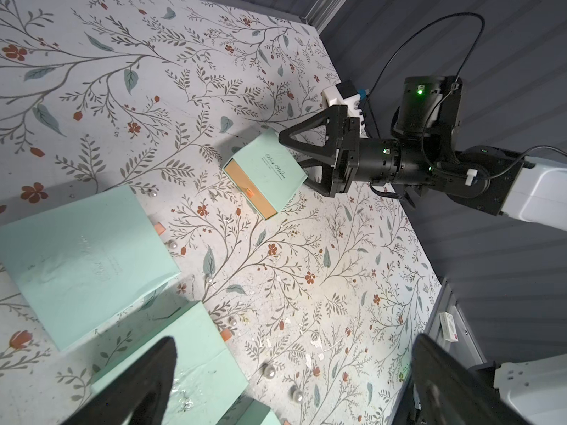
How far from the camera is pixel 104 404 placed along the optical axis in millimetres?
64

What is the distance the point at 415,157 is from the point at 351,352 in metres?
0.286

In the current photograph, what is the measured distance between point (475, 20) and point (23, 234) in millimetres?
699

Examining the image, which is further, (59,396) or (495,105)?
(495,105)

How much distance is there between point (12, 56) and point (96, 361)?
0.273m

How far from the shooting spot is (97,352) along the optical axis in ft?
0.679

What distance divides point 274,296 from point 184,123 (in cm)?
24.3

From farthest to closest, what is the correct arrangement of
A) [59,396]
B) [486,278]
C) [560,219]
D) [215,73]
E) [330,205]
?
[486,278], [330,205], [215,73], [560,219], [59,396]

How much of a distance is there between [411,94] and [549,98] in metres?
0.348

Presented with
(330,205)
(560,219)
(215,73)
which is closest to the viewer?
(560,219)

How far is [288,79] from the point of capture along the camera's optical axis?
47.6cm

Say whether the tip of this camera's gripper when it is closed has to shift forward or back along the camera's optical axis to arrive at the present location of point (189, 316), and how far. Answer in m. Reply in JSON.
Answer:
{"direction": "forward", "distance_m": 0.127}

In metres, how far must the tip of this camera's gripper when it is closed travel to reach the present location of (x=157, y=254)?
0.174

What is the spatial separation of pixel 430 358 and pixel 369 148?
0.862 feet

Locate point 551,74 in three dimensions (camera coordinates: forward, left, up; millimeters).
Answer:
(391, -460, 222)

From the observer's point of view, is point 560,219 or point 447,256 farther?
point 447,256

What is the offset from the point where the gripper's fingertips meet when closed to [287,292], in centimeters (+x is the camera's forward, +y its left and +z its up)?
(23.8, -0.2, -5.3)

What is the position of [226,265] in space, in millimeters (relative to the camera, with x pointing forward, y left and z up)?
(295, 69, -61)

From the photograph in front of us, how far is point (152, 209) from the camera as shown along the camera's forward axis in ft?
0.866

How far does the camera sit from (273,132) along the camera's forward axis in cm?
35.3

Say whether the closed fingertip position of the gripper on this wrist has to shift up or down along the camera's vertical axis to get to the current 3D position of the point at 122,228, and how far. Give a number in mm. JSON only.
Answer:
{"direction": "up", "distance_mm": 38}

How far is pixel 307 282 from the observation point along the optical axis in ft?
1.175

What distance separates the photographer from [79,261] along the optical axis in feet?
0.623

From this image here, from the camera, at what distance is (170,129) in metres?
0.302

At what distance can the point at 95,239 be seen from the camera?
200mm

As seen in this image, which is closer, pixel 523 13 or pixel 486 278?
pixel 523 13

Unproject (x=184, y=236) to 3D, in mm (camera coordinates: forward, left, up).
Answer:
(275, 112, -26)
